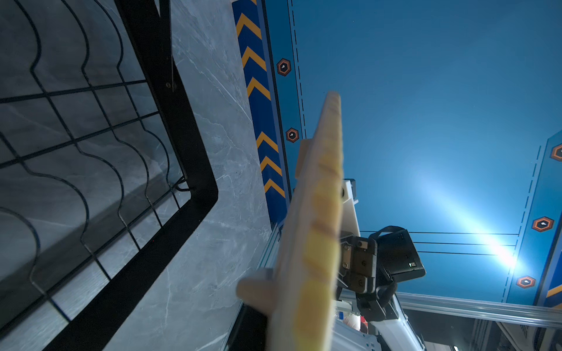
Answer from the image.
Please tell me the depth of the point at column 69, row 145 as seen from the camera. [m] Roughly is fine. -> 0.18 meters or so.
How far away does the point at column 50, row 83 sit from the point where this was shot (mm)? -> The point at column 50, row 83 sits about 170 millimeters away.
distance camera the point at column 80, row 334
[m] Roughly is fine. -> Approximately 0.15 meters.
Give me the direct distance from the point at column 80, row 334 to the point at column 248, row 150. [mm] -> Around 458 millimeters.
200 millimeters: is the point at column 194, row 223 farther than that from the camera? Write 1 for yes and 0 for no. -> 1
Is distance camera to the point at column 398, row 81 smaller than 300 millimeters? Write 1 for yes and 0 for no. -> 0
